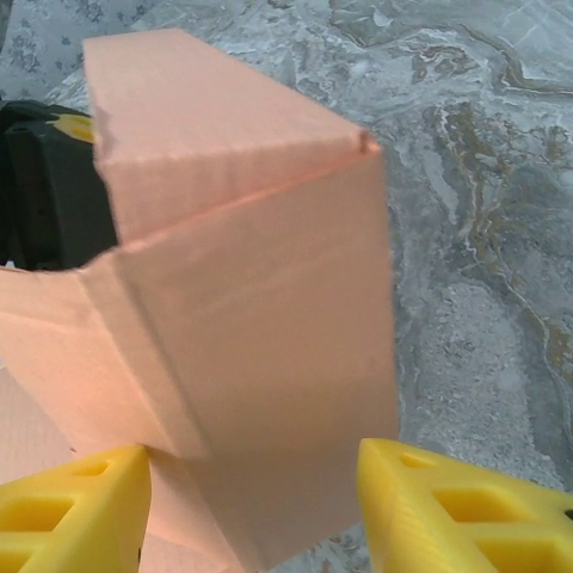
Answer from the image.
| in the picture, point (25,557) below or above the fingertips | below |
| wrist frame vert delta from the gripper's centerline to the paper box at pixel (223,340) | up: 33 mm |
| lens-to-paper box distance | 74 mm |
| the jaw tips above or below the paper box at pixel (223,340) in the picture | below |
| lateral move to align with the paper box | left: 5 mm |
